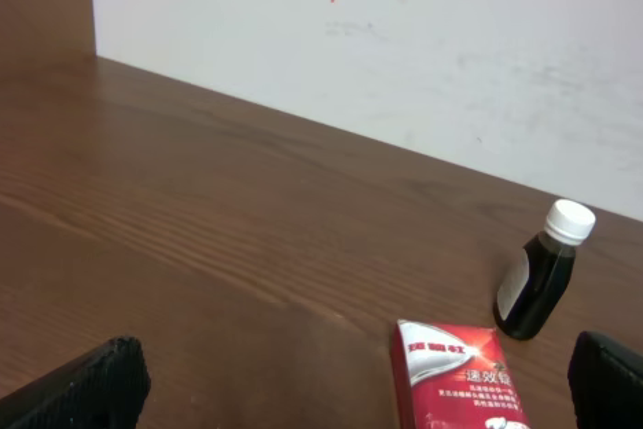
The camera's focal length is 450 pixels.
To drag the small red carton seen at [459, 402] away from the centre of the photo, which way should it be pulled, right or left?
1: right
2: left
1

If this photo were cropped to just its right half, would most of the dark bottle seen at [539, 274] survive the crop?
1: no
2: yes
2

If the camera wanted to lean toward the white cap seen at [569, 219], which way would it lean, left or right?
1: right
2: left
1

